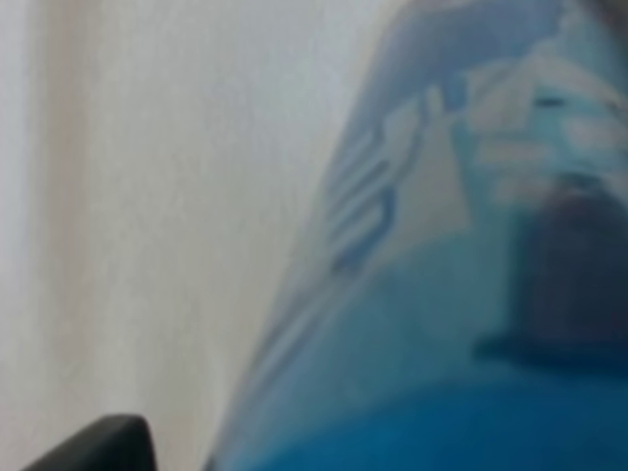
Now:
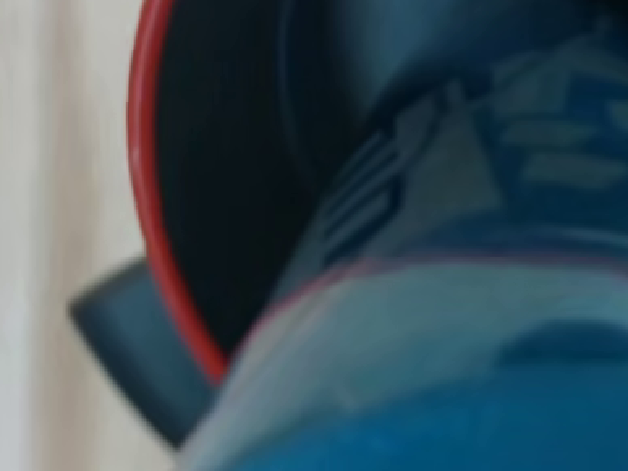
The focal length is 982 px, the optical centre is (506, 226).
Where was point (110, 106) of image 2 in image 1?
out of view
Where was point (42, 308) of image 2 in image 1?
out of view
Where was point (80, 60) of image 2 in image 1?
out of view
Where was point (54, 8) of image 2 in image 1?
out of view
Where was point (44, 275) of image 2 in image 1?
out of view
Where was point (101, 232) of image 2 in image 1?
out of view
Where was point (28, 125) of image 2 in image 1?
out of view
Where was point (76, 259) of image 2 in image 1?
out of view
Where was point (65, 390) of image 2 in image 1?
out of view
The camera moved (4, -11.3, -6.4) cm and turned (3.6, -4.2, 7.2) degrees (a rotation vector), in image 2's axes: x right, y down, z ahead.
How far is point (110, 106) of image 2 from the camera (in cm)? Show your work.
In image 1: out of view, so can't triangulate
Estimated depth ≈ 24.0 cm
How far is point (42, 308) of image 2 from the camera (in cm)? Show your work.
In image 1: out of view, so can't triangulate
Estimated depth ≈ 26.0 cm
